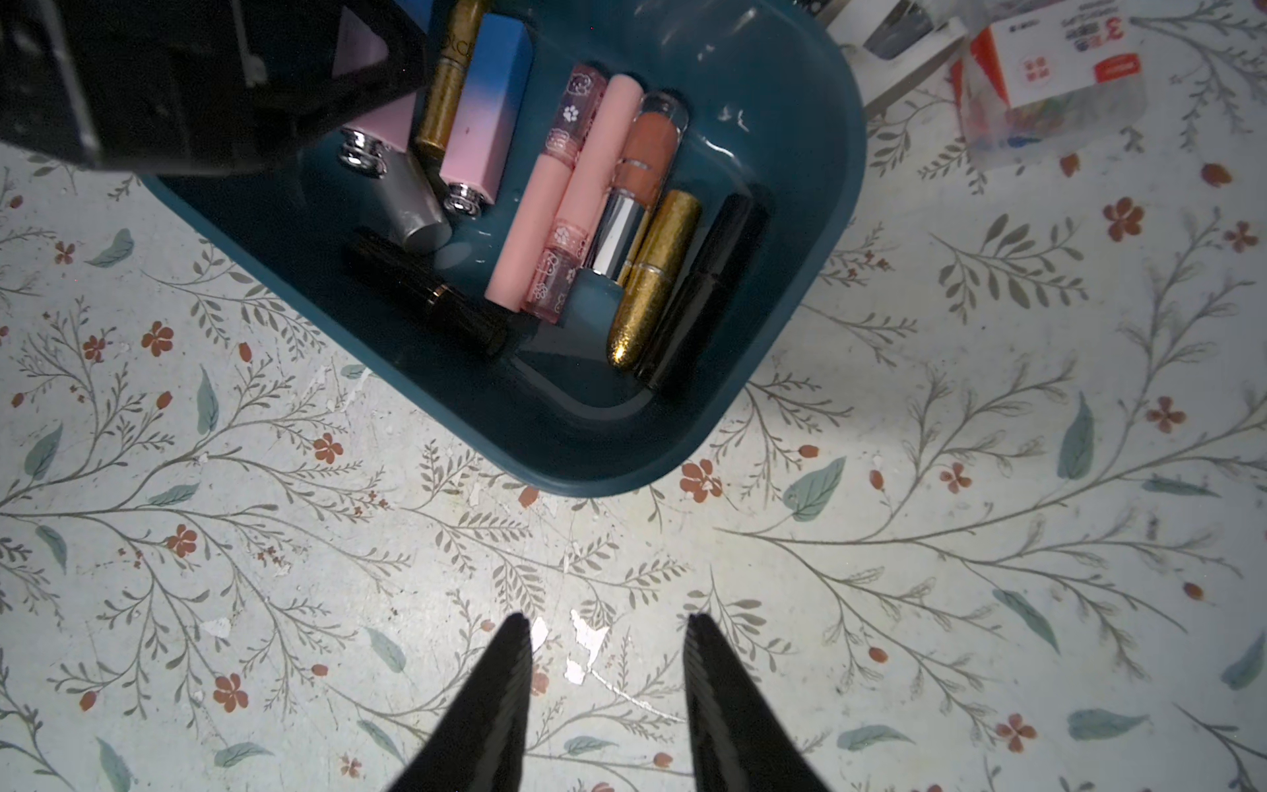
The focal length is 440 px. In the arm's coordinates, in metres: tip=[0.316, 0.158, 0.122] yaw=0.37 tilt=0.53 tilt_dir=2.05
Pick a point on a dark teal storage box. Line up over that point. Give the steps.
Dark teal storage box: at (561, 419)
Where the gripper would land: (634, 522)
Offset right in the picture ≈ -0.033 m
Offset up in the picture ≈ 0.044 m
Picture right, in the arm's axes = (cos(yaw), sin(yaw)) = (cos(0.37), sin(0.37)) = (0.932, 0.362)
Picture up, in the arm's axes = (-sin(yaw), cos(yaw)) = (-0.362, 0.932)
Move = offset right * picture right + offset up * picture up = -0.033 * (0.932, 0.362) + 0.044 * (-0.362, 0.932) = (-0.047, 0.029) m
Goal = tip + move = (0.316, 0.158) + (-0.047, 0.029) = (0.269, 0.187) m
Distance to move = sqrt((-0.047)^2 + 0.029^2) = 0.055 m
Lined up already (within 0.02 m)? 0.055 >= 0.02, so no
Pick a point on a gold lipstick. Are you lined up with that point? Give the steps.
Gold lipstick: at (653, 273)
Where the gripper would land: (634, 522)
Offset right in the picture ≈ 0.008 m
Offset up in the picture ≈ 0.102 m
Picture right, in the arm's axes = (cos(yaw), sin(yaw)) = (cos(0.37), sin(0.37)) = (0.932, 0.362)
Picture up, in the arm's axes = (-sin(yaw), cos(yaw)) = (-0.362, 0.932)
Move = offset right * picture right + offset up * picture up = 0.008 * (0.932, 0.362) + 0.102 * (-0.362, 0.932) = (-0.029, 0.098) m
Goal = tip + move = (0.316, 0.158) + (-0.029, 0.098) = (0.287, 0.256) m
Distance to move = sqrt((-0.029)^2 + 0.098^2) = 0.102 m
Lined up (within 0.02 m)? 0.102 >= 0.02, so no
